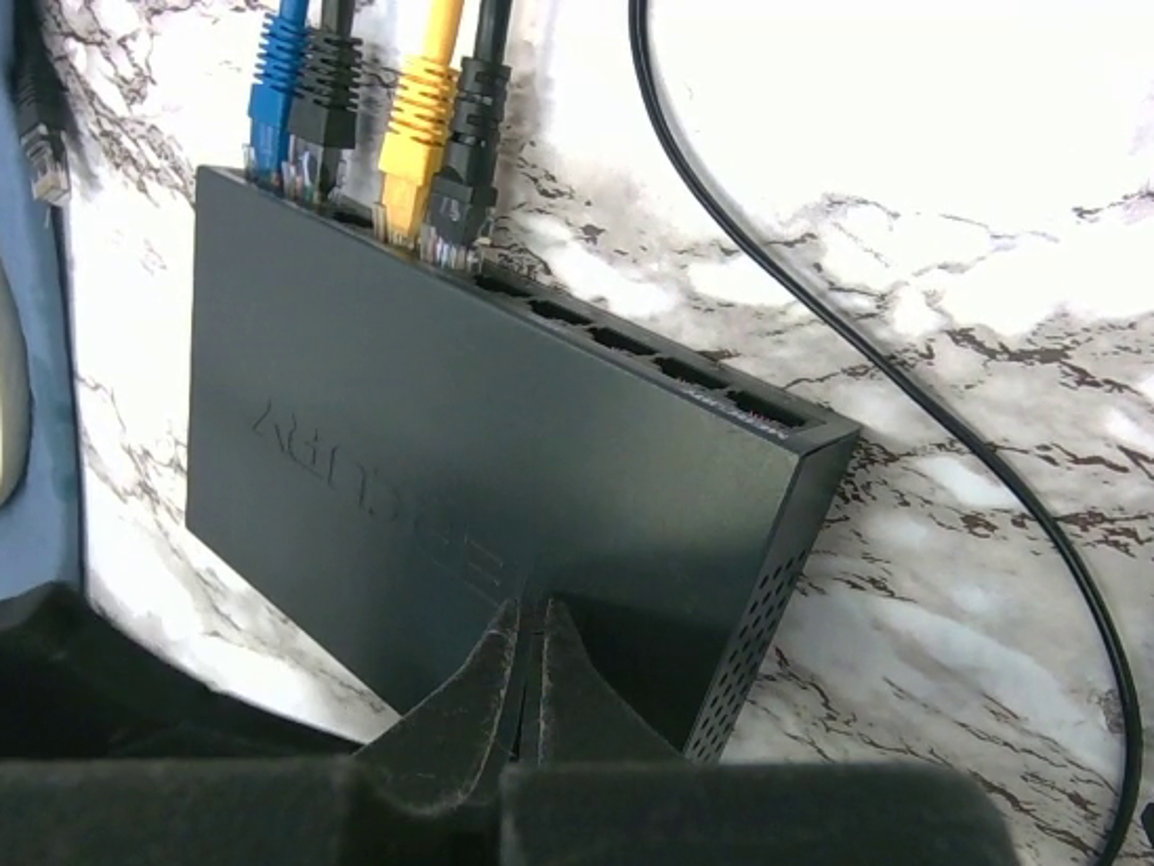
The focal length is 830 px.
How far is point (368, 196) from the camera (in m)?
0.191
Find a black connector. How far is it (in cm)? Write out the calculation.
Pixel: (461, 215)
Opposite edges: (451, 265), (488, 62)
Size in pixels = √((488 - 451)² + (265 - 62)²) = 206 px
Real size ≈ 3.6 cm
Depth = focal length × real size / size in pixels = 830 × 3.6 / 206 = 14.5 cm
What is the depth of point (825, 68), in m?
0.124
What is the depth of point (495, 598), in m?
0.160
